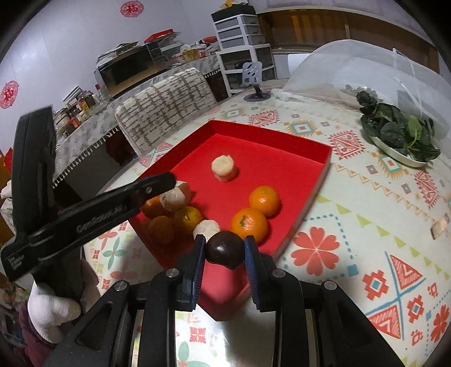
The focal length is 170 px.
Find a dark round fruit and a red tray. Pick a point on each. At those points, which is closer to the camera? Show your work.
Dark round fruit: at (225, 250), depth ≈ 10.6 cm
Red tray: at (324, 169), depth ≈ 18.0 cm
Comparison: 10.6 < 18.0
Closer to the camera: dark round fruit
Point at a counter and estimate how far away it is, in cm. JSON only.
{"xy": [352, 226], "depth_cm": 15.2}
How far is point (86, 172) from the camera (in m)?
1.173
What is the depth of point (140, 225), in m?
0.228
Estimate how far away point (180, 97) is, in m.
0.577
